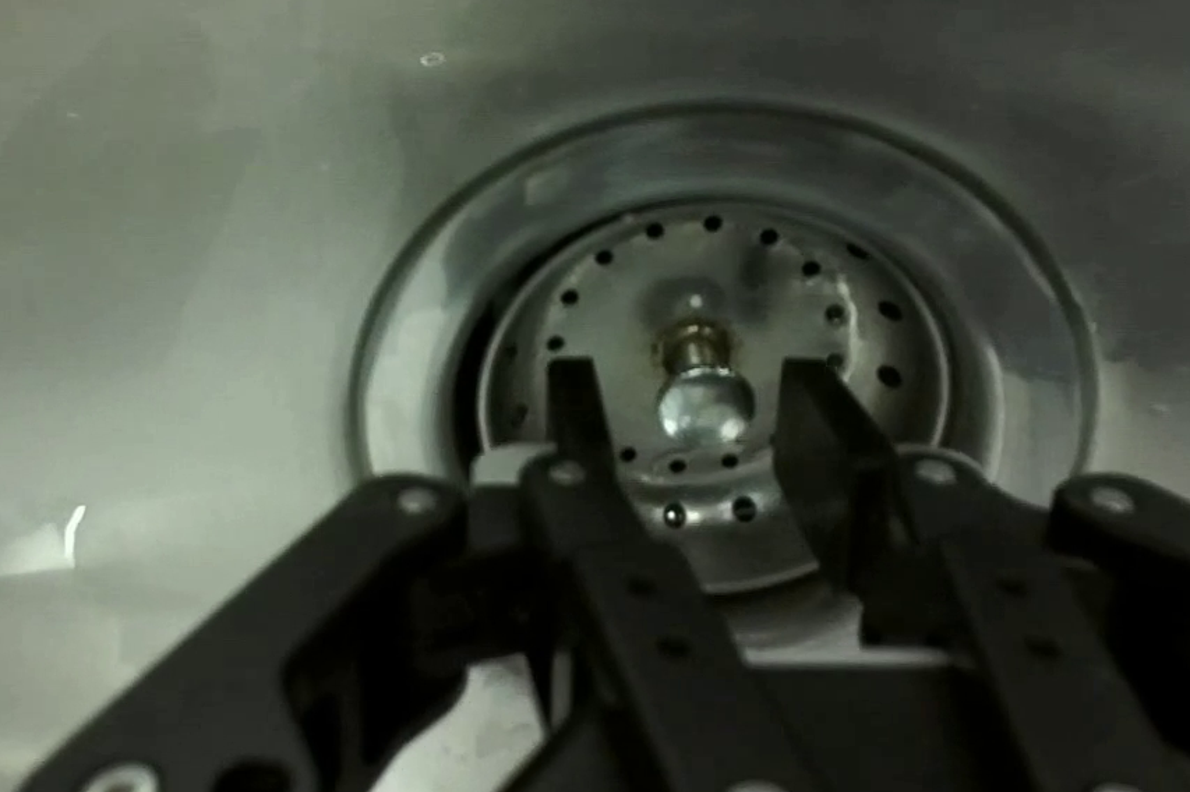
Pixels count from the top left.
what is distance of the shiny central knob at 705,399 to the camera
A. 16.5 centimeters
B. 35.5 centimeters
A
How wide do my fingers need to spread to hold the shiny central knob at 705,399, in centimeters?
1.3 centimeters
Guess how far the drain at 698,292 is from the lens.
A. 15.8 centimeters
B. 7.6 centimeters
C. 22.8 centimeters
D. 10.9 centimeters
A
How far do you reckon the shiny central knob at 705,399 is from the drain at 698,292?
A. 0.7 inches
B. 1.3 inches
A
